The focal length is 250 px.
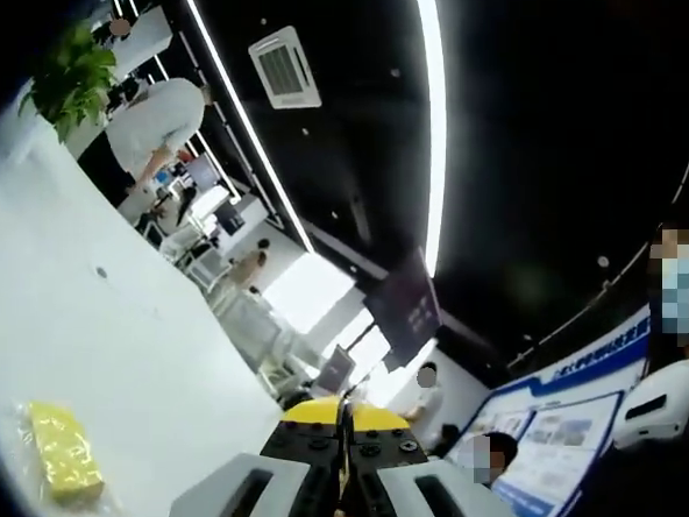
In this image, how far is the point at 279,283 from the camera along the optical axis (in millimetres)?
5696

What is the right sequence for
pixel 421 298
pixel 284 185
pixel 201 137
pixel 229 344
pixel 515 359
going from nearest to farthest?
pixel 229 344 < pixel 421 298 < pixel 515 359 < pixel 284 185 < pixel 201 137

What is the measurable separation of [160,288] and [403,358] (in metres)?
1.138

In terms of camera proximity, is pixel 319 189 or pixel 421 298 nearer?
pixel 421 298

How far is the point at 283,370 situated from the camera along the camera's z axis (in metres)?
2.176

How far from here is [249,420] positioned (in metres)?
0.500

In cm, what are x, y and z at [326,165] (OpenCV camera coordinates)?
(-24.4, -126.3, 318.8)

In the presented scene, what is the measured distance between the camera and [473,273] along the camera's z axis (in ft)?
8.902

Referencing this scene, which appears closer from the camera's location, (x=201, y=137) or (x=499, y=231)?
(x=499, y=231)

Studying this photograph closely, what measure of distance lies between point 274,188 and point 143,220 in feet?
11.398

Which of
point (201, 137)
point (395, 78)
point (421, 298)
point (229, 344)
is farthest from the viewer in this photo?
point (201, 137)

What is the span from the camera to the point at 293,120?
2.842 metres

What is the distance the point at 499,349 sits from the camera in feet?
10.341

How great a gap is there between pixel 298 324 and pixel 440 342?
295.0 cm

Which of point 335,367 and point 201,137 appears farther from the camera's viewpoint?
point 201,137

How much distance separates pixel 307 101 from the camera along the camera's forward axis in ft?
6.778

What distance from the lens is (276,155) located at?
12.671 feet

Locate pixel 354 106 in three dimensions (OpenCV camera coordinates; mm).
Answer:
(91, -1488, 2074)

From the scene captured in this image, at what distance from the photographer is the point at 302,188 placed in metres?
4.148

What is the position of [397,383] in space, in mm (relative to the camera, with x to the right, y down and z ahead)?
(970, 2255, 3997)

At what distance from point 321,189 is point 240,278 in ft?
5.975

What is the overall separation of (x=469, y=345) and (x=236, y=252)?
6.004 metres

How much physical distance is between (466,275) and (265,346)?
8.101 feet
